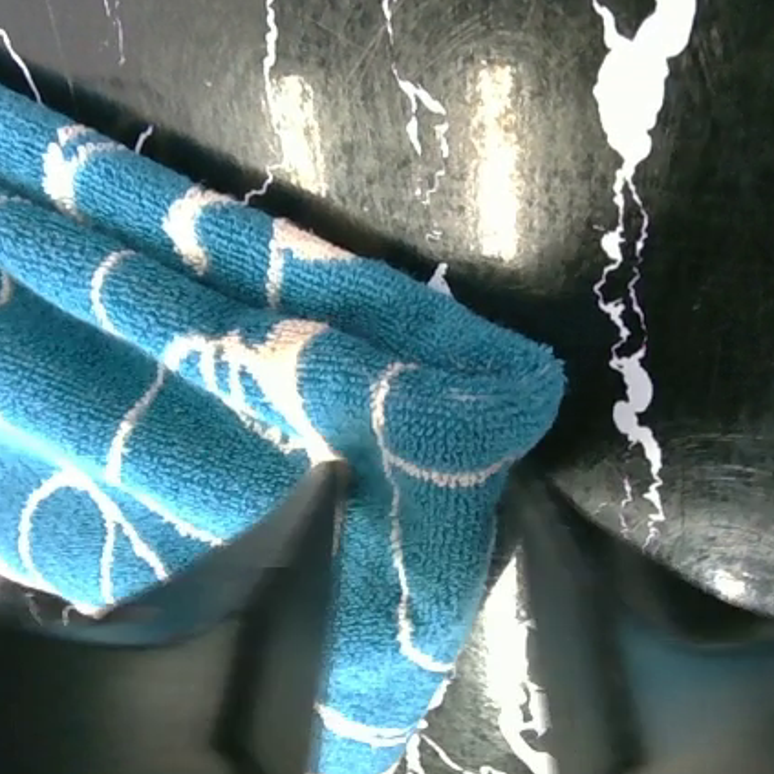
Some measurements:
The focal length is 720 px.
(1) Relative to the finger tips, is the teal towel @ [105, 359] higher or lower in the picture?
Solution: higher
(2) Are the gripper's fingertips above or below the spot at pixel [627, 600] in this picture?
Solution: above
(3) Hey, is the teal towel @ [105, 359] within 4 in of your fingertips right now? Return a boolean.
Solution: true
